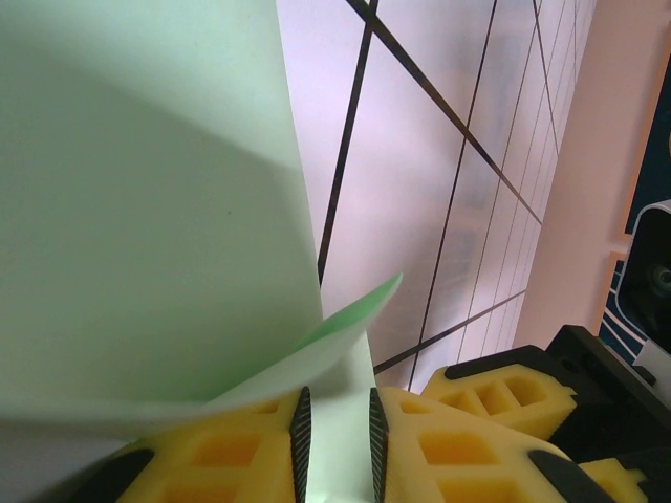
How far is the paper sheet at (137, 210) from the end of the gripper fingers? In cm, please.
roughly 6.1 cm
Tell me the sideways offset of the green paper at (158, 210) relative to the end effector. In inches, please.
1.1 in to the left to line up with the green paper at (158, 210).
